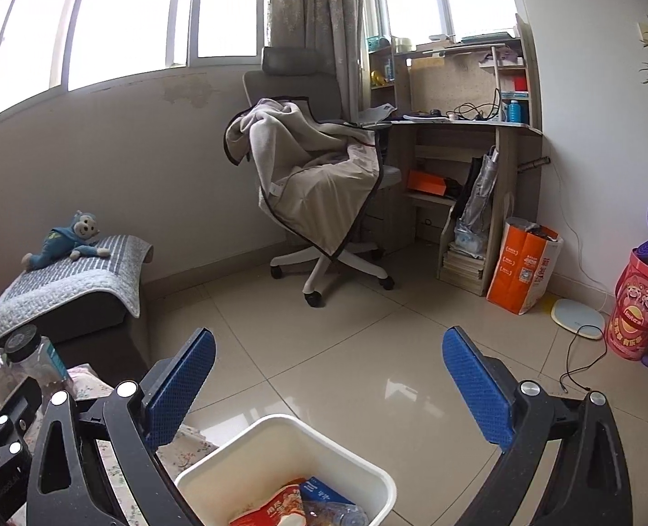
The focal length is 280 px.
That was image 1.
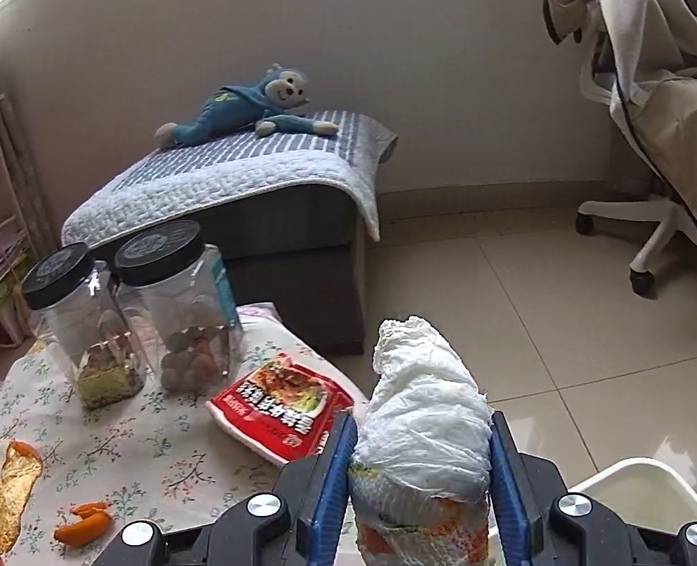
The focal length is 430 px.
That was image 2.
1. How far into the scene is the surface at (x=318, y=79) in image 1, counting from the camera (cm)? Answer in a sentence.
The picture puts the surface at (x=318, y=79) in image 1 at a depth of 120.3 cm.
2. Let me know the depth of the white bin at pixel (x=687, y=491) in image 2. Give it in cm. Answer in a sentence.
The white bin at pixel (x=687, y=491) in image 2 appears at a camera distance of 22.8 cm.
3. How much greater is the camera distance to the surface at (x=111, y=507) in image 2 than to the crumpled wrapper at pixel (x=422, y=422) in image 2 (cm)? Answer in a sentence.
The depth gap between the crumpled wrapper at pixel (x=422, y=422) in image 2 and the farther surface at (x=111, y=507) in image 2 is 21.4 cm.
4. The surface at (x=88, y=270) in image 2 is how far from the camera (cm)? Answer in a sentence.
Looking through the camera, the surface at (x=88, y=270) in image 2 is about 38.4 cm away.
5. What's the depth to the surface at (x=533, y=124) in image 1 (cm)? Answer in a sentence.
The camera's distance to the surface at (x=533, y=124) in image 1 comes out to 82.6 cm.
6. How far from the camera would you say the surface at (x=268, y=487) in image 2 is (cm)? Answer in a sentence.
From the look of it, the surface at (x=268, y=487) in image 2 is 32.1 cm from the camera.
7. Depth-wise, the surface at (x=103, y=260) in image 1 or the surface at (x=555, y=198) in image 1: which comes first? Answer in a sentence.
Comparing how far the surface at (x=103, y=260) in image 1 and the surface at (x=555, y=198) in image 1 are from the camera, the nearer is the surface at (x=103, y=260) in image 1.
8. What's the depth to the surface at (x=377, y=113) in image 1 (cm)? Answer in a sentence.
The depth at the surface at (x=377, y=113) in image 1 is 136.0 cm.
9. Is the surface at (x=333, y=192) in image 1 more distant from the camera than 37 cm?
Yes
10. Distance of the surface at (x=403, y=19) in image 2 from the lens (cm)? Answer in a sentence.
Relative to the camera, the surface at (x=403, y=19) in image 2 sits at a depth of 100.6 cm.
